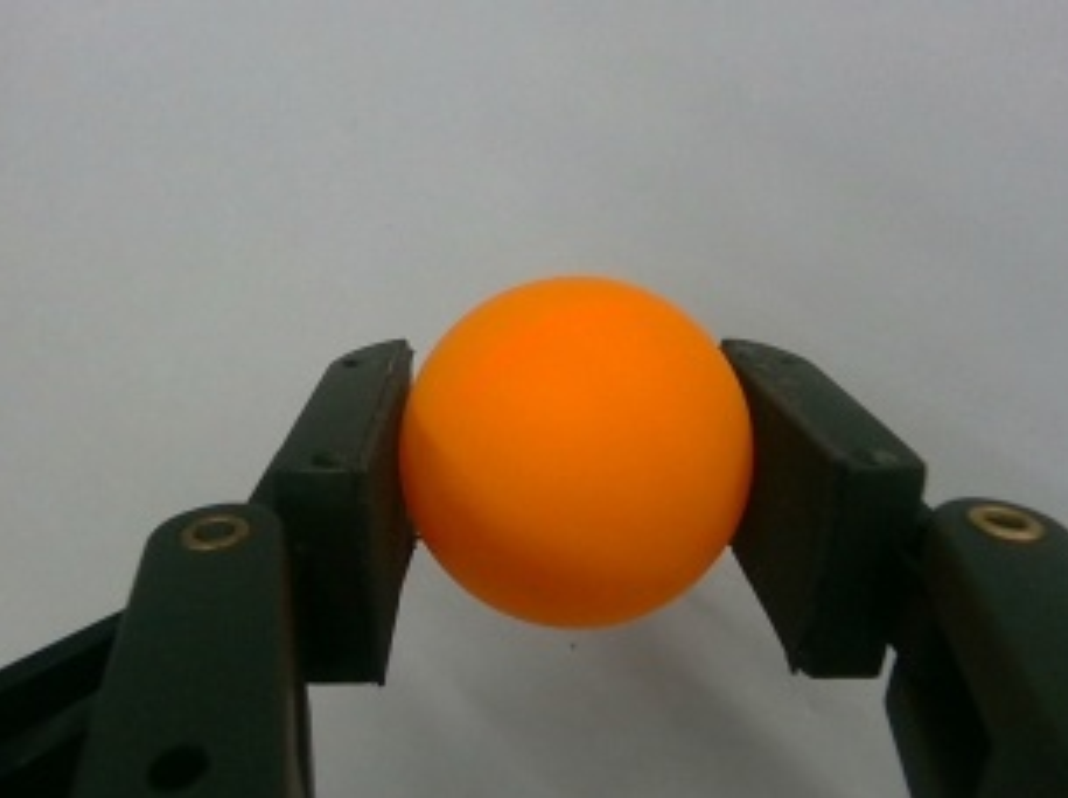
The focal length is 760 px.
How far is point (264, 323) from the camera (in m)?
0.174
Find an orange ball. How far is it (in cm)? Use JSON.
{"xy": [576, 446], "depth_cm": 7.8}
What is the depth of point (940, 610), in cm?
6.7
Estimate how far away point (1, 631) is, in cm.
15.3
